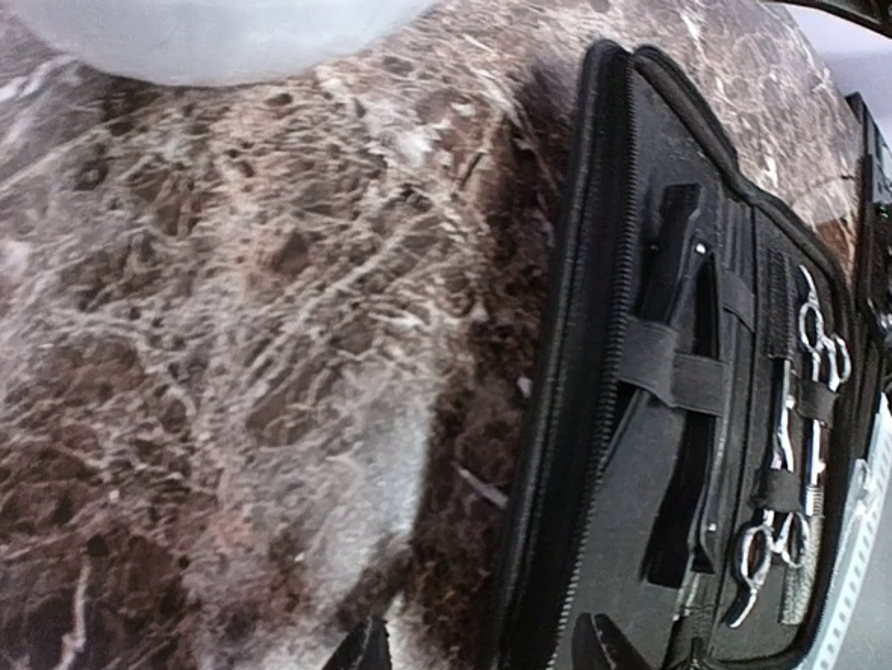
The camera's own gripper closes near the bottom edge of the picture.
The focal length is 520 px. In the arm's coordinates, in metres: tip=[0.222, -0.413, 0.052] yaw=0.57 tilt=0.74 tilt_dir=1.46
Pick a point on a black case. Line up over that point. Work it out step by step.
Black case: at (638, 491)
Spot straight below the gripper: (410, 593)
Error right in the picture: about 0.064 m
Error up in the picture: about 0.023 m
Picture right, in the arm's axes = (cos(yaw), sin(yaw)) = (cos(0.57), sin(0.57)) = (0.842, 0.540)
Picture up, in the arm's axes = (-sin(yaw), cos(yaw)) = (-0.540, 0.842)
Move = error right * picture right + error up * picture up = 0.064 * (0.842, 0.540) + 0.023 * (-0.540, 0.842) = (0.041, 0.054) m
New position = tip + move = (0.222, -0.413) + (0.041, 0.054) = (0.263, -0.359) m
Distance to move = sqrt(0.041^2 + 0.054^2) = 0.068 m
Lined up already (within 0.02 m)? 0.068 >= 0.02, so no
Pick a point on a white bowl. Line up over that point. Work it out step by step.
White bowl: at (162, 41)
Spot straight below the gripper: (410, 593)
Error right in the picture: about -0.066 m
Error up in the picture: about 0.101 m
Picture right, in the arm's axes = (cos(yaw), sin(yaw)) = (cos(0.57), sin(0.57)) = (0.842, 0.540)
Picture up, in the arm's axes = (-sin(yaw), cos(yaw)) = (-0.540, 0.842)
Move = error right * picture right + error up * picture up = -0.066 * (0.842, 0.540) + 0.101 * (-0.540, 0.842) = (-0.110, 0.049) m
New position = tip + move = (0.222, -0.413) + (-0.110, 0.049) = (0.112, -0.364) m
Distance to move = sqrt((-0.110)^2 + 0.049^2) = 0.120 m
Lined up already (within 0.02 m)? 0.120 >= 0.02, so no
